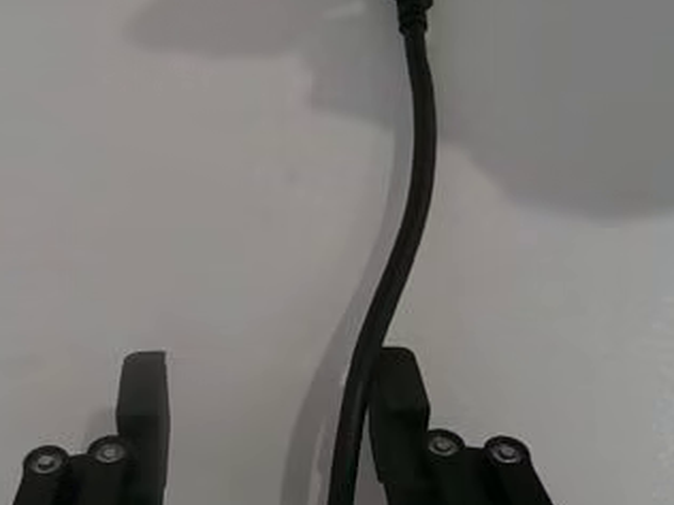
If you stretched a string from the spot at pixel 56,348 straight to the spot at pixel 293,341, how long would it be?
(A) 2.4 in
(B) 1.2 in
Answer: (A) 2.4 in
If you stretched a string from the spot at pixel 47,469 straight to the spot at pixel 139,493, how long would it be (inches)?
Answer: 0.7 in
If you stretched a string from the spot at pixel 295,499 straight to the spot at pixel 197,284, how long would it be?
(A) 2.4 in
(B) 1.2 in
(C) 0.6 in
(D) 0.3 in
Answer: (A) 2.4 in
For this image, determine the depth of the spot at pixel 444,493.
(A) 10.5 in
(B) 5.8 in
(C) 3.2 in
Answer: (B) 5.8 in
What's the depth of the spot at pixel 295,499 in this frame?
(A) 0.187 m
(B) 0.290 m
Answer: (A) 0.187 m
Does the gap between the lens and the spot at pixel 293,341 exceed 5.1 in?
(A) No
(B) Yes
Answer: (B) Yes
